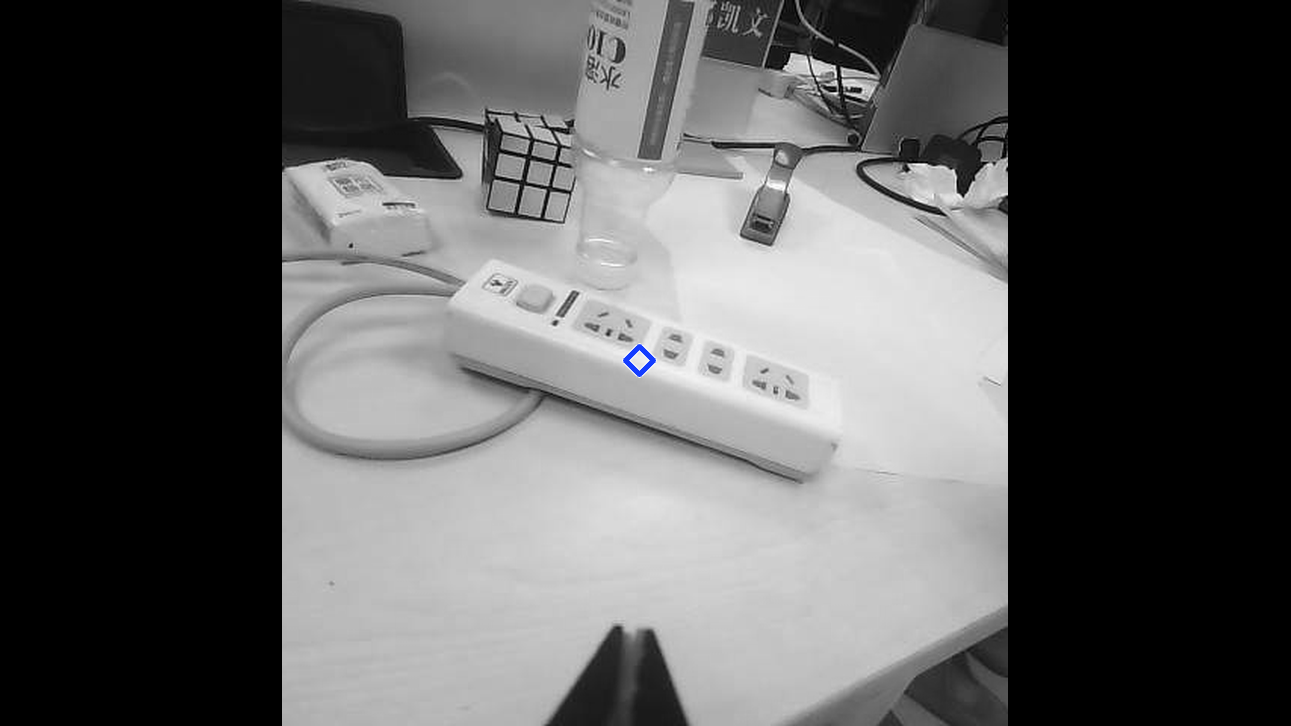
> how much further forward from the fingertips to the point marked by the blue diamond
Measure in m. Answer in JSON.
{"estimate_m": 0.219}
